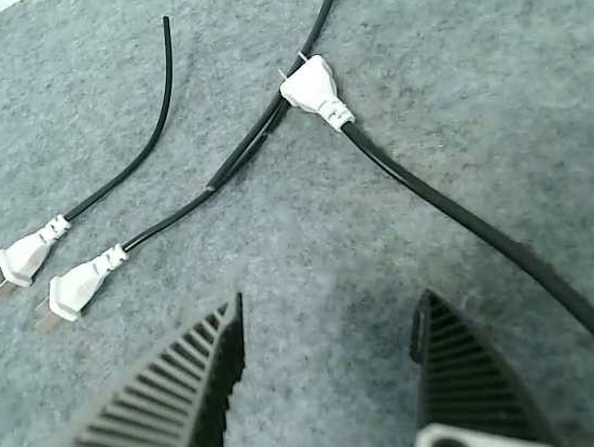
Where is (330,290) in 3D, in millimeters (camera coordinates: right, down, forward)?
(13, 25, 184)

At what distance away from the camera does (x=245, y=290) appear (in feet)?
0.646

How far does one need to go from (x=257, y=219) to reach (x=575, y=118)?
128 millimetres

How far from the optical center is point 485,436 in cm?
7.5

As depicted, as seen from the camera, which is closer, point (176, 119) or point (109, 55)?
point (176, 119)

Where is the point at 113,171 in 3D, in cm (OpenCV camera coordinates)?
(-9.7, -2.8, 25.8)

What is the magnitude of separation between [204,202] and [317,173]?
0.182 ft

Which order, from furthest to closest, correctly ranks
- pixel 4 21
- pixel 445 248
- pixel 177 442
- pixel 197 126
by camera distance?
pixel 4 21 → pixel 197 126 → pixel 445 248 → pixel 177 442

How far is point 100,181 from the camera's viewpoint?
0.258 metres

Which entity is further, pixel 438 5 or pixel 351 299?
pixel 438 5

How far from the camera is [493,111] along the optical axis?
0.192m

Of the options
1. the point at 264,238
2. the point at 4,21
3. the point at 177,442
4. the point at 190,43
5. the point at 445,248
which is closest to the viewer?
the point at 177,442

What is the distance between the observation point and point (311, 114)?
22.4 centimetres

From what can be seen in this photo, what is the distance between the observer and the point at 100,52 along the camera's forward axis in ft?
1.020

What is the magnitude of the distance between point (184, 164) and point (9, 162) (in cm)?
13.1

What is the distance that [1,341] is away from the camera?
0.232 meters

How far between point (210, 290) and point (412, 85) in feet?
0.403

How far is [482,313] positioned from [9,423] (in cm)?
20.1

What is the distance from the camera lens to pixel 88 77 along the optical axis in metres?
0.304

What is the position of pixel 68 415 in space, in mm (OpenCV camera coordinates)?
(-95, 79, 202)

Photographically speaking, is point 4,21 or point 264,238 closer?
point 264,238

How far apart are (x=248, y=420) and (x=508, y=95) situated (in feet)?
0.517

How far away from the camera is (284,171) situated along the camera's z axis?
216mm
